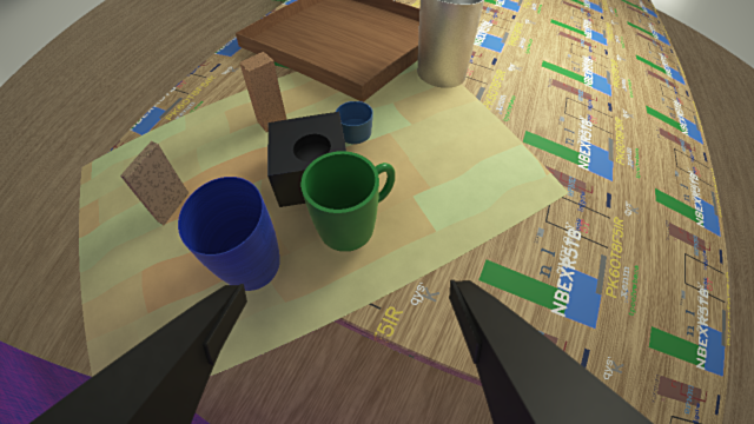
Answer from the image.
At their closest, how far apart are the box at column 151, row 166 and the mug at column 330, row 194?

19 centimeters

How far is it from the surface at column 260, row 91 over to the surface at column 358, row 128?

14 centimeters

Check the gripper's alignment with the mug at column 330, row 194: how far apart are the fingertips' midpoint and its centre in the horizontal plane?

18 centimeters

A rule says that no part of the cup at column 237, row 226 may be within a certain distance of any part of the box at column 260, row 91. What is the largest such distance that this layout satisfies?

17 centimeters

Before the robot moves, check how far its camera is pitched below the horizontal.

57°

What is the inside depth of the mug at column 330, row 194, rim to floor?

8 centimeters

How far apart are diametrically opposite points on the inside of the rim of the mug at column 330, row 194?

7 centimeters

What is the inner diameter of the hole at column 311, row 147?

4 centimeters

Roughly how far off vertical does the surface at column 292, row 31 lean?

90°

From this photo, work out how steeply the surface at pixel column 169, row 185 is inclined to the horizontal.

90°

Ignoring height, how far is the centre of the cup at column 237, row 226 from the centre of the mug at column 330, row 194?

12 centimeters

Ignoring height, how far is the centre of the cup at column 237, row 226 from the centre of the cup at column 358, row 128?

24 centimeters

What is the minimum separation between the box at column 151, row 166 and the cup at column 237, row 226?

10 centimeters

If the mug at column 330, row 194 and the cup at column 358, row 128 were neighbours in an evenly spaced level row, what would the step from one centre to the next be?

16 centimeters

